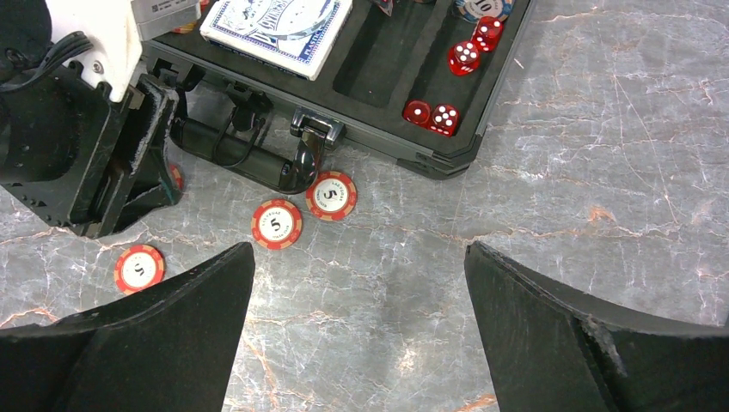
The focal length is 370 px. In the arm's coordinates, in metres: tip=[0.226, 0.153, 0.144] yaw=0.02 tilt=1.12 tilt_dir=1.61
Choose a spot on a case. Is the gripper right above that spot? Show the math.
Case: pixel (386, 69)
Where the gripper would land: (369, 269)
Offset right in the picture ≈ 0.015 m
Offset up in the picture ≈ 0.147 m
Picture right, in the arm's axes = (cos(yaw), sin(yaw)) = (cos(0.02), sin(0.02)) = (1.000, 0.020)
Picture up, in the arm's axes = (-sin(yaw), cos(yaw)) = (-0.020, 1.000)
Move = offset right × picture right + offset up × picture up = 0.015 × (1.000, 0.020) + 0.147 × (-0.020, 1.000) = (0.012, 0.147) m
Target = tip + move = (0.226, 0.153) + (0.012, 0.147) = (0.238, 0.300) m
Distance to move = √(0.012² + 0.147²) = 0.147 m
Lined up (within 0.02 m)? 0.147 ≥ 0.02, so no
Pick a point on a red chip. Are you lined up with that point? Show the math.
Red chip: pixel (140, 263)
Where the gripper would land: (369, 269)
Offset right in the picture ≈ -0.178 m
Offset up in the picture ≈ 0.005 m
Picture right, in the arm's axes = (cos(yaw), sin(yaw)) = (cos(0.02), sin(0.02)) = (1.000, 0.020)
Picture up, in the arm's axes = (-sin(yaw), cos(yaw)) = (-0.020, 1.000)
Move = offset right × picture right + offset up × picture up = -0.178 × (1.000, 0.020) + 0.005 × (-0.020, 1.000) = (-0.178, 0.001) m
Target = tip + move = (0.226, 0.153) + (-0.178, 0.001) = (0.048, 0.154) m
Distance to move = √((-0.178)² + 0.001²) = 0.178 m
Lined up (within 0.02 m)? 0.178 ≥ 0.02, so no
